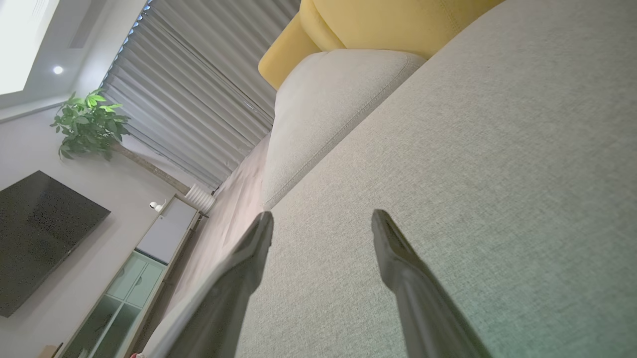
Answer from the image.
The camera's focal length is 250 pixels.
estimated depth of the surface at (x=493, y=262)	13.8 cm
depth excess of the surface at (x=166, y=72) over the surface at (x=224, y=313)	312.7 cm
the surface at (x=444, y=202) observed depth	18.3 cm
the surface at (x=125, y=52) camera range	303.1 cm
closer one (the surface at (x=196, y=217), the surface at (x=249, y=268))	the surface at (x=249, y=268)
